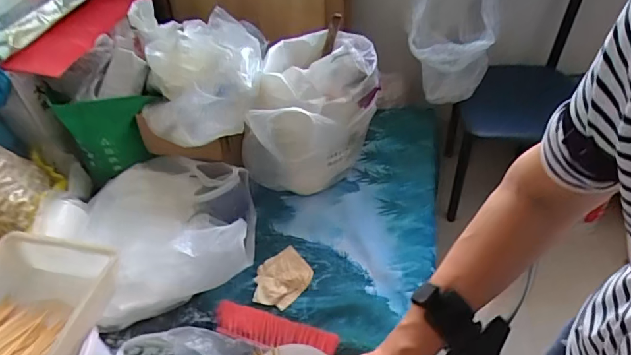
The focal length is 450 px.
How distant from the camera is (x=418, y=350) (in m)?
0.387

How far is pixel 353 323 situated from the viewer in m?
0.938

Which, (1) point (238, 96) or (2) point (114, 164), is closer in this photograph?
(1) point (238, 96)

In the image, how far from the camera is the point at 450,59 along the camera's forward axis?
4.044 feet

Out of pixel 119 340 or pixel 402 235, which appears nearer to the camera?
pixel 119 340

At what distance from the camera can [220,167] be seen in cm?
114.2

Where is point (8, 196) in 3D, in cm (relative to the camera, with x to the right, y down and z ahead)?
(-65.7, 4.2, 97.0)

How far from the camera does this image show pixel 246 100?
1029 millimetres

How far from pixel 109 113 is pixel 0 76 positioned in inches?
9.28

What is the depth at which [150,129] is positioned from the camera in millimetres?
1102

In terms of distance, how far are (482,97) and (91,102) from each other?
1.148m

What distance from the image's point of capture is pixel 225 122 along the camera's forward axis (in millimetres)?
1025

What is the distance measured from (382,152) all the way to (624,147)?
103.0 centimetres

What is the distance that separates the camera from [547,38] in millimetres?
1433

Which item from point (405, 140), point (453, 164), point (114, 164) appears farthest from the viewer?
point (453, 164)

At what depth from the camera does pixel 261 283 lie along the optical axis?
1.003 meters

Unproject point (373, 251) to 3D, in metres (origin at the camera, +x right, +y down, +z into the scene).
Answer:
(0.136, 0.173, 1.058)

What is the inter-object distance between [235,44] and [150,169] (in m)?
0.383

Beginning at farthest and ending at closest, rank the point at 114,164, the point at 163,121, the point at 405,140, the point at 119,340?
the point at 405,140
the point at 114,164
the point at 163,121
the point at 119,340

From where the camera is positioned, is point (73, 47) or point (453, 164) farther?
point (453, 164)

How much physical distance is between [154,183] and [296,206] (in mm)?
362

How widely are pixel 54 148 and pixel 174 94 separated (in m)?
0.346

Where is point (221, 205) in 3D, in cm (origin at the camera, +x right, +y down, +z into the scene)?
(-22.2, 6.6, 107.1)
